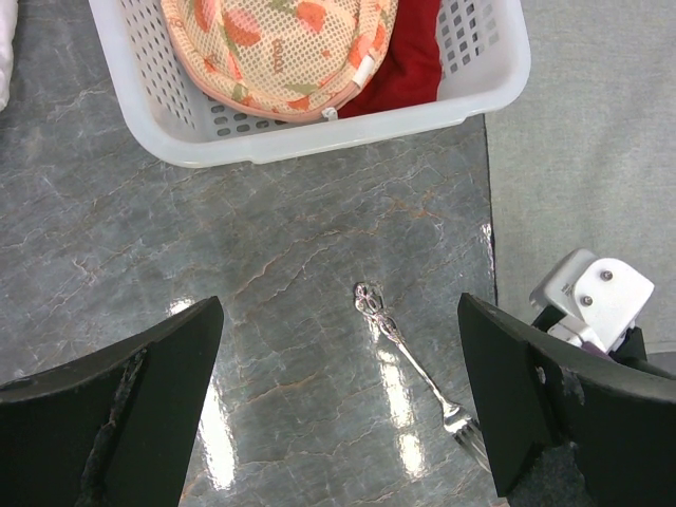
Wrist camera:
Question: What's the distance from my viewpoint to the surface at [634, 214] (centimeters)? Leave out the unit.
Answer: 43

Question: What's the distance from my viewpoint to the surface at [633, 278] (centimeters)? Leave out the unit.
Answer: 22

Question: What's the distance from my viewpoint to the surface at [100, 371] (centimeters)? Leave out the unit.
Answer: 8

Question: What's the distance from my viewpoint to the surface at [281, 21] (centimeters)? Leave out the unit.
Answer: 29

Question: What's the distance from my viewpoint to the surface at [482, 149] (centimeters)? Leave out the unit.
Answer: 39

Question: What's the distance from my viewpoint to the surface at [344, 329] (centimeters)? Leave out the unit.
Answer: 35

